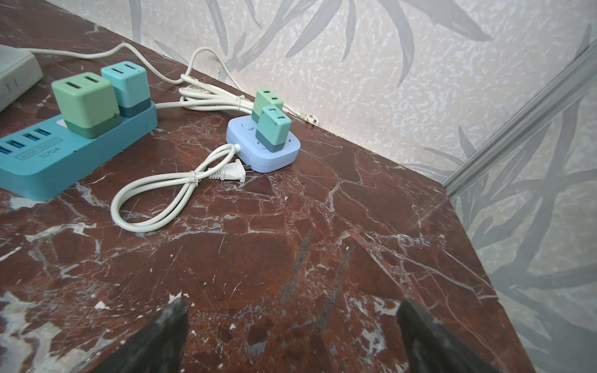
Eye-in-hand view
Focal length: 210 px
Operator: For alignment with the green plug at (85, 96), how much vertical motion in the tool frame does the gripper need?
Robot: Offset is 7.1 cm up.
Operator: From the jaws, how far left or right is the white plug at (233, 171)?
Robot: For the white plug at (233, 171): 7.0 cm to the left.
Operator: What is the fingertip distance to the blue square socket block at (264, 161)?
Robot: 22.0 cm.
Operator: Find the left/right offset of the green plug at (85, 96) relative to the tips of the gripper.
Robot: 18.0 cm to the left or so.
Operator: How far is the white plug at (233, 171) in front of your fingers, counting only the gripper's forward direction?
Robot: 19.0 cm or so.
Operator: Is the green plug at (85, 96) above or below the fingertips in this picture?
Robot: In the picture, the green plug at (85, 96) is above the fingertips.
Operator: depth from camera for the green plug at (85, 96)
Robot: 18.8 cm.
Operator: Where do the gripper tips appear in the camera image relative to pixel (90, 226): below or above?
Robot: In the camera image, the gripper tips are below pixel (90, 226).
